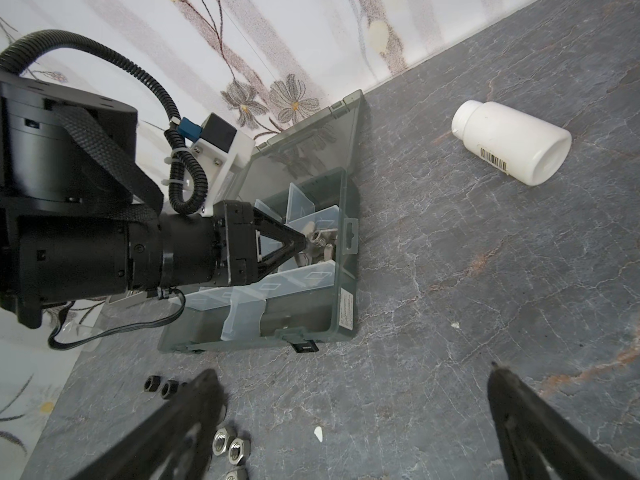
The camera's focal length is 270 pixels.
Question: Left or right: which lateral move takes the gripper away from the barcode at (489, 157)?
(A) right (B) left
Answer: B

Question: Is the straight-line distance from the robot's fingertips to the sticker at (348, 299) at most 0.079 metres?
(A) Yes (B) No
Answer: B

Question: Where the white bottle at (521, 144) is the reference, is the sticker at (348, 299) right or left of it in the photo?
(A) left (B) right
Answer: A

